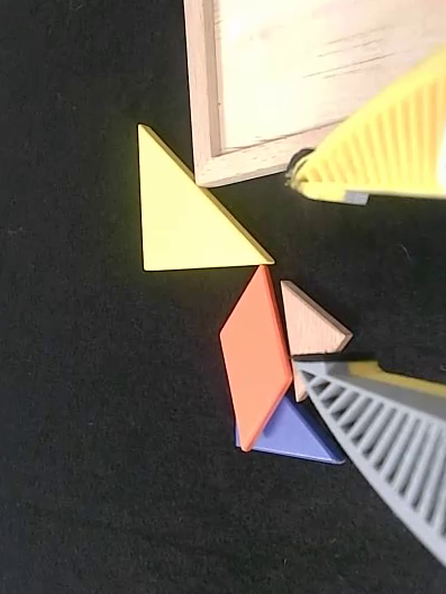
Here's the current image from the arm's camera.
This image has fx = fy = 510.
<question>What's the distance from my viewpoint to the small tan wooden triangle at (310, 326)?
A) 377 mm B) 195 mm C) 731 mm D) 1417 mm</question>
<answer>B) 195 mm</answer>
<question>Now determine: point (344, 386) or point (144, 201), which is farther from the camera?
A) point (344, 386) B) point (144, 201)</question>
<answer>B) point (144, 201)</answer>
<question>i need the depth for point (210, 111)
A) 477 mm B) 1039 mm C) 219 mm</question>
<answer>C) 219 mm</answer>
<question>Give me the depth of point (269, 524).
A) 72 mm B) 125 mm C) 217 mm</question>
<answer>C) 217 mm</answer>
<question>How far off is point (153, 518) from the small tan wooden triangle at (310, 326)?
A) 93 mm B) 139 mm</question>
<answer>B) 139 mm</answer>
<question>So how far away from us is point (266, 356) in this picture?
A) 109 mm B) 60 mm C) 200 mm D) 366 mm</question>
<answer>C) 200 mm</answer>
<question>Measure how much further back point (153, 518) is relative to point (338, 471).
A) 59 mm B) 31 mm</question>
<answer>A) 59 mm</answer>
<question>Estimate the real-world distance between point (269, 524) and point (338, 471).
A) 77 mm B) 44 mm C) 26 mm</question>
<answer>B) 44 mm</answer>
